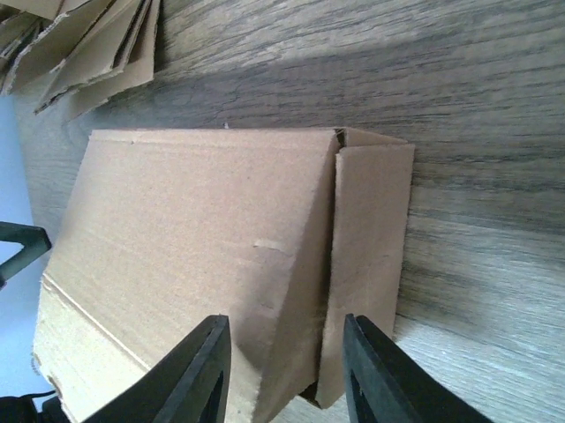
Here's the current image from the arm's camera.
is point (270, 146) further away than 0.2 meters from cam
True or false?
false
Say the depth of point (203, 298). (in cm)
Somewhere near 11.0 centimeters.
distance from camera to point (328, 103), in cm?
Estimated at 15.8 centimeters.
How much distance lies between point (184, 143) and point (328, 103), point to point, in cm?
approx 6.7 centimeters
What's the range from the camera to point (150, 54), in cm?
About 22.3 centimeters.
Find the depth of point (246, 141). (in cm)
About 11.6 centimeters from the camera.
